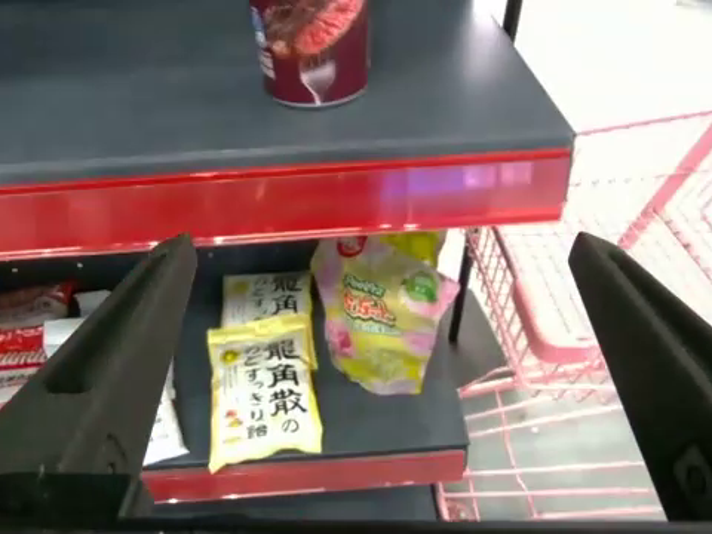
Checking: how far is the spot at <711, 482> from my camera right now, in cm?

In this image, the depth of the spot at <711, 482> is roughly 7.5 centimeters.

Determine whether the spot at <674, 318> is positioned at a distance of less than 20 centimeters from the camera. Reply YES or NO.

YES

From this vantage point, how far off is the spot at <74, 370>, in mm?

The distance from the camera to the spot at <74, 370> is 82 millimeters.

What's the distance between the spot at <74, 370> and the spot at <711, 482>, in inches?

Measured point to point, the spot at <74, 370> and the spot at <711, 482> are 4.1 inches apart.

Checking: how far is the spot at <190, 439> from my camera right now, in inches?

The spot at <190, 439> sits 24.1 inches from the camera.

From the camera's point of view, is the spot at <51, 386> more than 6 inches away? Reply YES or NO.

NO

